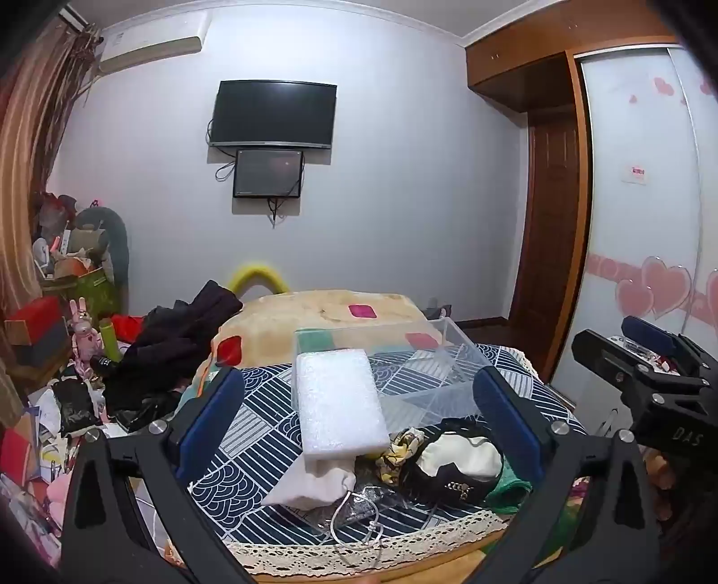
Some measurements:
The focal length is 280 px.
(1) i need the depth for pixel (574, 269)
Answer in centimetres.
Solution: ~108.1 centimeters.
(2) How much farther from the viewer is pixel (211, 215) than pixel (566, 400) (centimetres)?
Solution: ~30.2 centimeters.
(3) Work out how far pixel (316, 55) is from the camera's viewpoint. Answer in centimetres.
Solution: ~128.9 centimeters.
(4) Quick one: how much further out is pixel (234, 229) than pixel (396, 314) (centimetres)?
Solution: ~51.7 centimeters.
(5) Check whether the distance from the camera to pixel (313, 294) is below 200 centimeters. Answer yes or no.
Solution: Yes.
